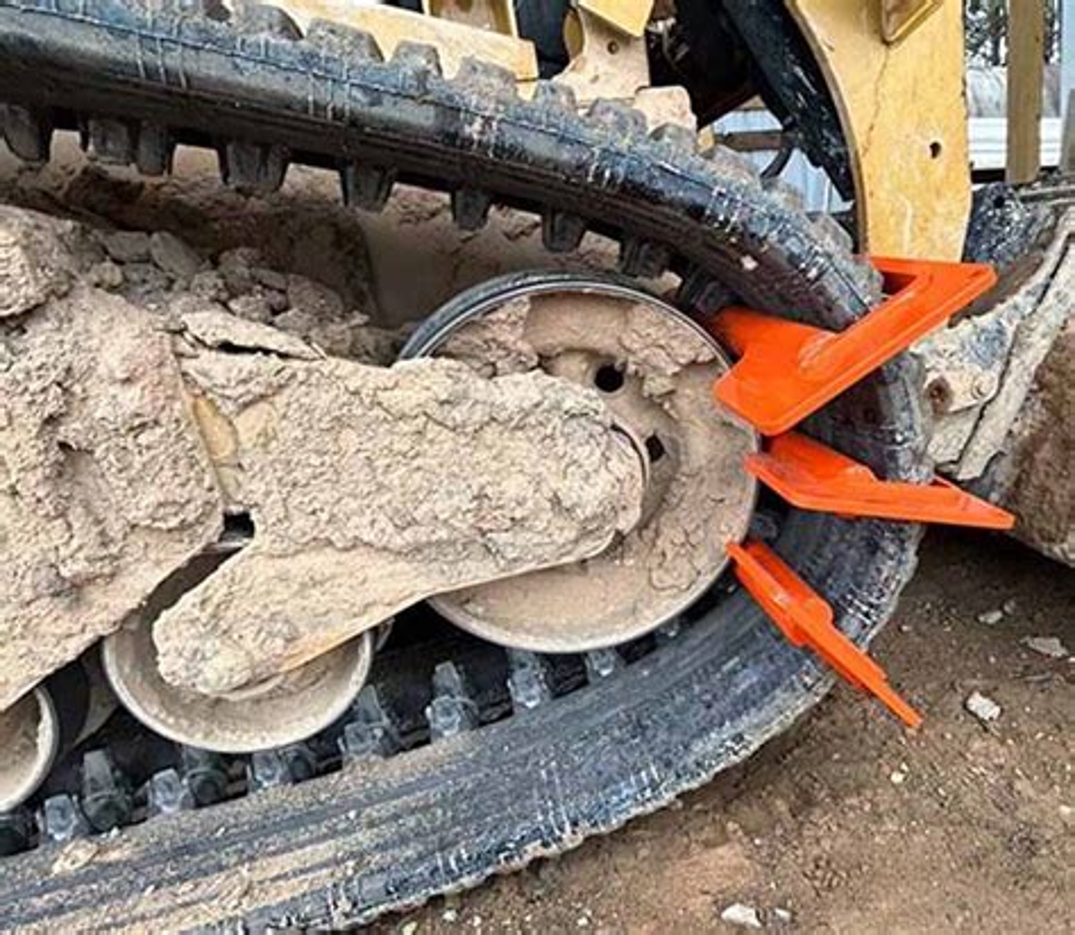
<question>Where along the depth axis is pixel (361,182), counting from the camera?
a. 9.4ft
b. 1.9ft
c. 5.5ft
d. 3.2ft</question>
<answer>c. 5.5ft</answer>
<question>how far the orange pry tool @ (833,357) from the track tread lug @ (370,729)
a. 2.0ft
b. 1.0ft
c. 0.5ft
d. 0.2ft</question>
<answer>a. 2.0ft</answer>
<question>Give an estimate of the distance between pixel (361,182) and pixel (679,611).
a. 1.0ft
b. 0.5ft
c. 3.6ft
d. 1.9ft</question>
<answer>d. 1.9ft</answer>
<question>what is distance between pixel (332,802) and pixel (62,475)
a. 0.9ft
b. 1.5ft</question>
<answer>b. 1.5ft</answer>
